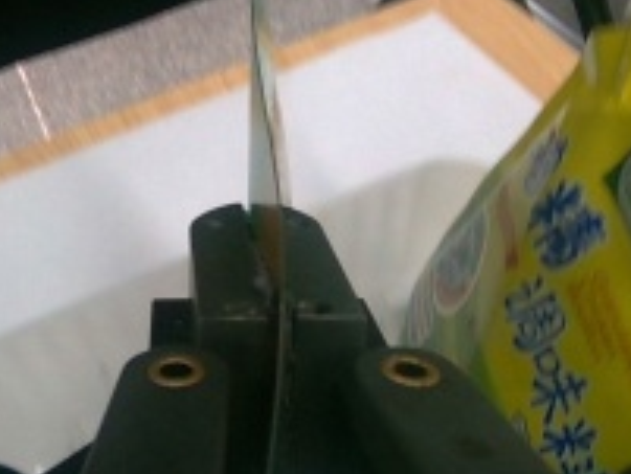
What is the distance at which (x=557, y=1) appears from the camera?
1443mm

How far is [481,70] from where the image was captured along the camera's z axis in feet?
1.474

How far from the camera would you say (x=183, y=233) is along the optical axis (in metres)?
0.375

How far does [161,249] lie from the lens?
36.9 centimetres

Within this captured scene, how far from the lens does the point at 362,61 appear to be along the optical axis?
455 mm

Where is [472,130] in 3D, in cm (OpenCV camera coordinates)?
(8.9, -6.2, 41.9)

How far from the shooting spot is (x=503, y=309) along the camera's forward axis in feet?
0.703

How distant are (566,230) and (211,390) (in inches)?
5.93

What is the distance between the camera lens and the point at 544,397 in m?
0.195

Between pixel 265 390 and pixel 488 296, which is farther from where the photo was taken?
pixel 488 296

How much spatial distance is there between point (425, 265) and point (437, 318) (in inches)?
1.81

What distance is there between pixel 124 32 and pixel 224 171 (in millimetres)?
1136

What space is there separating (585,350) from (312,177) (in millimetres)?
231

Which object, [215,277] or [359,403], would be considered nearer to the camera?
[359,403]

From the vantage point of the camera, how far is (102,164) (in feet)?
1.325

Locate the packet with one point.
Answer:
[255,111]

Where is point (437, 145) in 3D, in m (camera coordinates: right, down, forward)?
(0.068, -0.053, 0.411)

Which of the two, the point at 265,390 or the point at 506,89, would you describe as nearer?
the point at 265,390
